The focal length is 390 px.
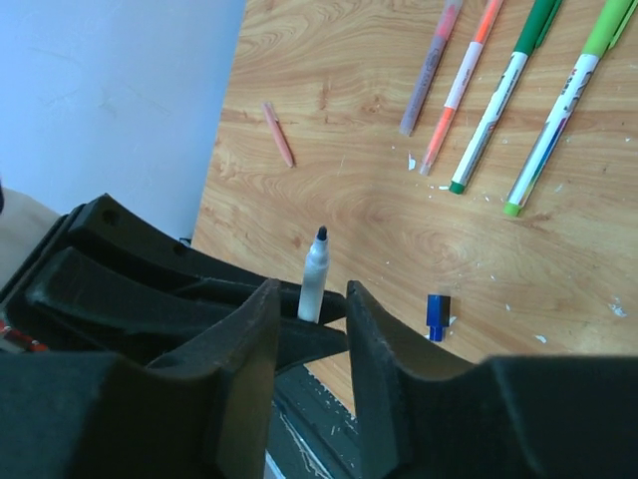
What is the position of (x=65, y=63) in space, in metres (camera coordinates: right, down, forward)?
(-0.396, -0.273, 0.605)

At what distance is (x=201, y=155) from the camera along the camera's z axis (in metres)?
0.758

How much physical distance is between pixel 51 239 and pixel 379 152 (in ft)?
0.904

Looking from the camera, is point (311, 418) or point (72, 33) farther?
point (72, 33)

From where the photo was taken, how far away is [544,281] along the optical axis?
231mm

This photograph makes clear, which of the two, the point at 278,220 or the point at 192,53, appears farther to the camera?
the point at 192,53

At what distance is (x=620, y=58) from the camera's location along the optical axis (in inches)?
8.44

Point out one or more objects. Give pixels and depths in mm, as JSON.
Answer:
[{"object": "pale purple pen", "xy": [430, 70], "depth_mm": 312}, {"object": "dark green pen", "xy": [499, 100], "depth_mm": 260}, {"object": "dark blue cap", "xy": [437, 315], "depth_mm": 273}, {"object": "orange pen", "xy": [461, 85], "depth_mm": 287}, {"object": "light green pen", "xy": [563, 104], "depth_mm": 226}]

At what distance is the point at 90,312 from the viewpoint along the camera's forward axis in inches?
5.38

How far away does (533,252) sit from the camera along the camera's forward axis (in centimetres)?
23.8

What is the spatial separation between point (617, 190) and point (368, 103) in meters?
0.232

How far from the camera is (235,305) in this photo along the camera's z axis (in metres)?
0.169

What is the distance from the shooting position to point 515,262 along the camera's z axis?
0.246 m

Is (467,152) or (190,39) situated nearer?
(467,152)

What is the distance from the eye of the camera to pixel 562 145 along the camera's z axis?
232 mm

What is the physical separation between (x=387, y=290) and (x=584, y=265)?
149 mm

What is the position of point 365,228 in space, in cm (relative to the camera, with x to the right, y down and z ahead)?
(4.6, -0.8, 36.1)

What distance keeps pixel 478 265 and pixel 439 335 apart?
2.24 inches
